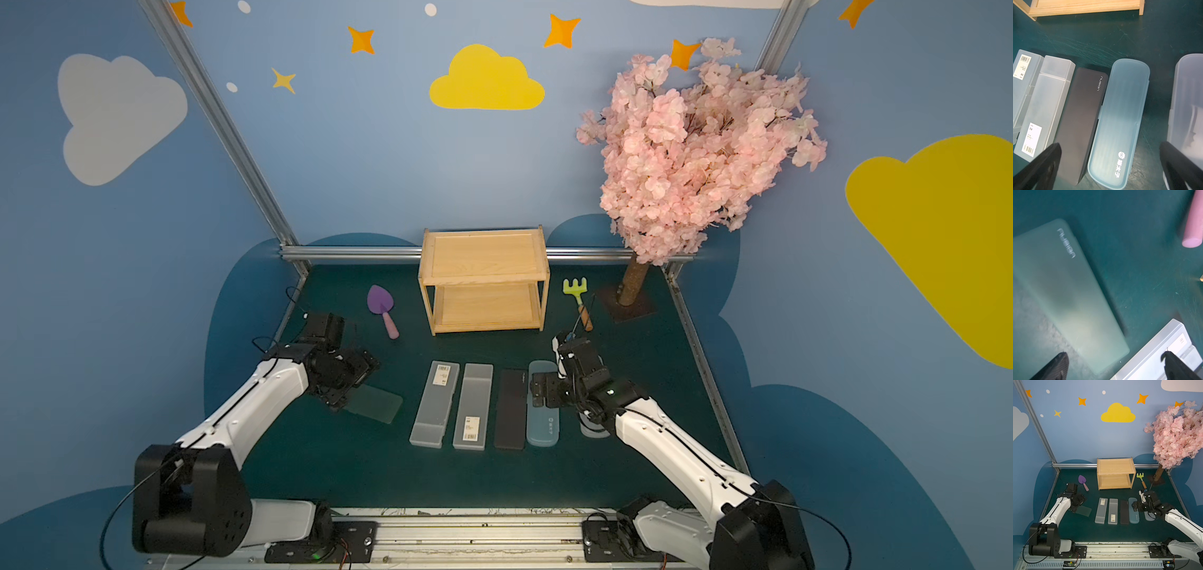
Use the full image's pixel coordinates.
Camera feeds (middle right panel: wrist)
planar gripper move to the green case @ [1065, 292] = 6 cm left, 3 cm up
TCP to the green case @ [1065, 292] along tool axis = 5 cm
